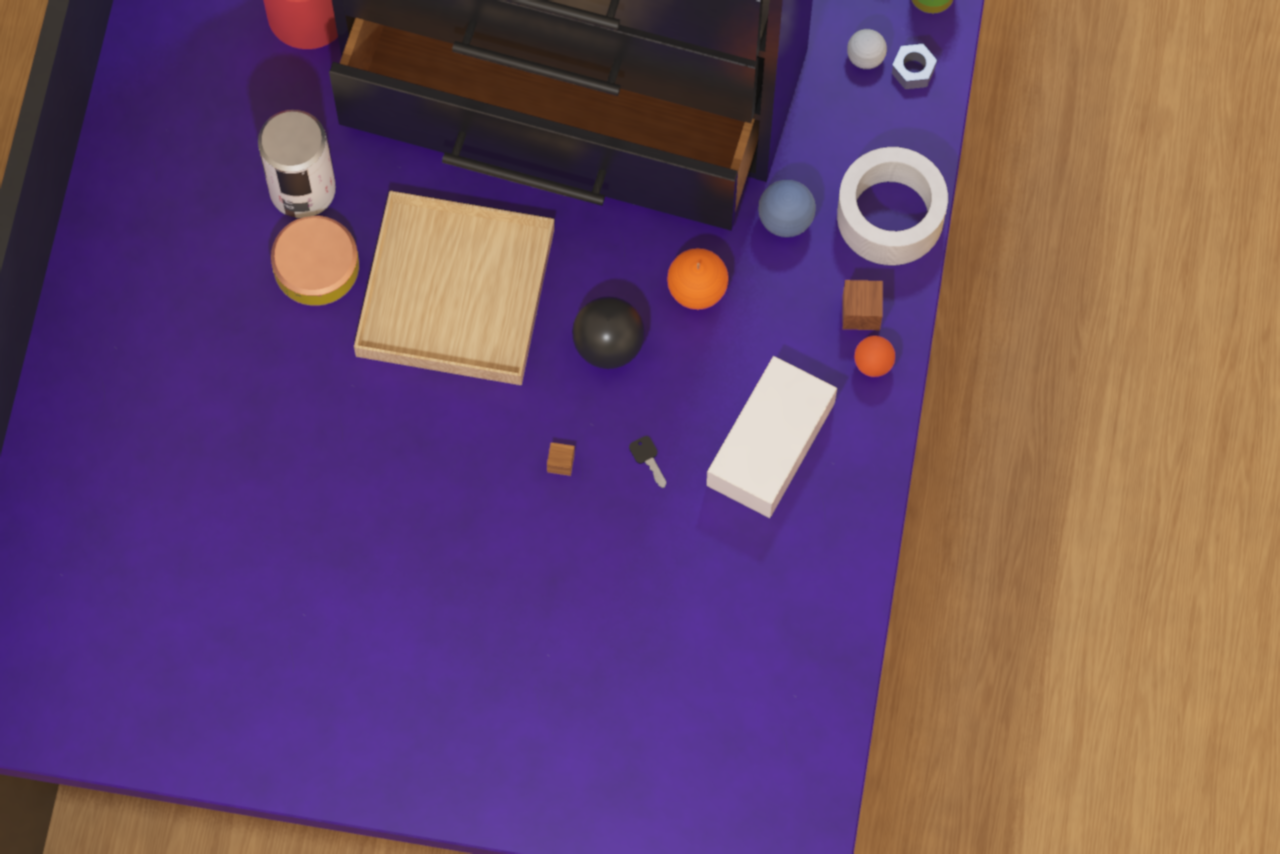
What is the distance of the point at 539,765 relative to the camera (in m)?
3.322

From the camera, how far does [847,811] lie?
3.307 metres

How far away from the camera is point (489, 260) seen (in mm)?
3496

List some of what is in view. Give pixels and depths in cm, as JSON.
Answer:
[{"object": "nut", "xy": [918, 56], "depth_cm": 356.5}, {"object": "block", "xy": [560, 459], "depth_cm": 340.3}]

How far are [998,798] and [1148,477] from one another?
427mm

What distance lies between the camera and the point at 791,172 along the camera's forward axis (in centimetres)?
353.3

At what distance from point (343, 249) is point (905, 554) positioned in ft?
2.949

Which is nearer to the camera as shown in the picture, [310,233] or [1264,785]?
[310,233]

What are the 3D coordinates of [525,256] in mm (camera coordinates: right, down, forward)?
(-114, -170, 3498)

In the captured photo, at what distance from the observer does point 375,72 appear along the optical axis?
355.3 cm

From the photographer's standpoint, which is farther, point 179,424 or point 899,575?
point 899,575

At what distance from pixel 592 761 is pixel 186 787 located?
15.13 inches

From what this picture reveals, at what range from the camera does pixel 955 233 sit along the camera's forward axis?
4.190 metres

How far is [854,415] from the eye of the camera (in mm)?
3444

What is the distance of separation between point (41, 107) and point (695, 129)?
652 millimetres

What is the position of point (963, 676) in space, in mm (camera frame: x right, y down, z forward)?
(369, 285, 4002)

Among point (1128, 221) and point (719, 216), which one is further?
point (1128, 221)

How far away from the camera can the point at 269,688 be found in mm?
3348
